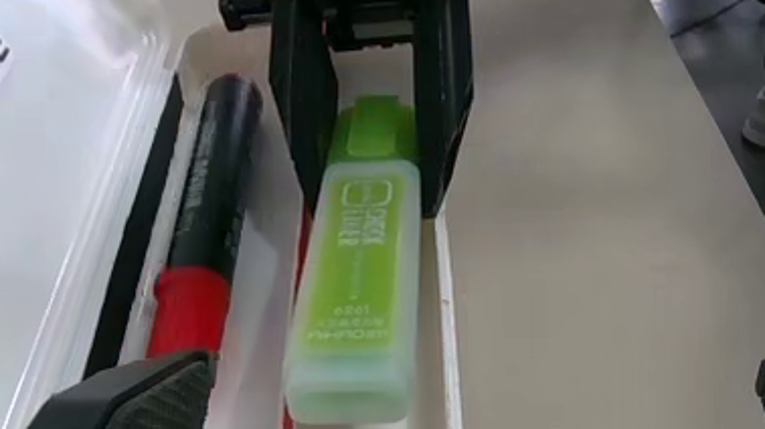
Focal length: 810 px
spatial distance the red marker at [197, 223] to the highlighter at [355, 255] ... 0.05 m
